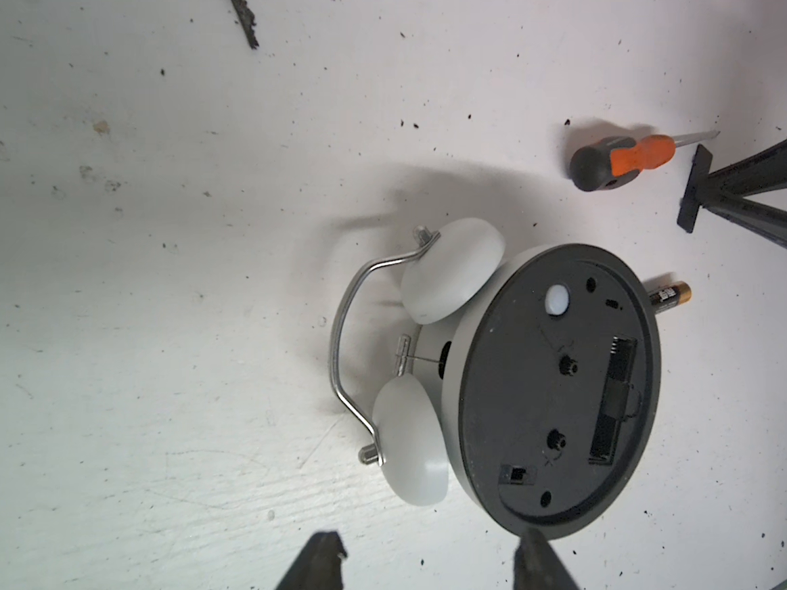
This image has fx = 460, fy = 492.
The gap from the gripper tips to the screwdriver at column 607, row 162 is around 8 in.
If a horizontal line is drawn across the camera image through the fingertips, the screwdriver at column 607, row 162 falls above it.
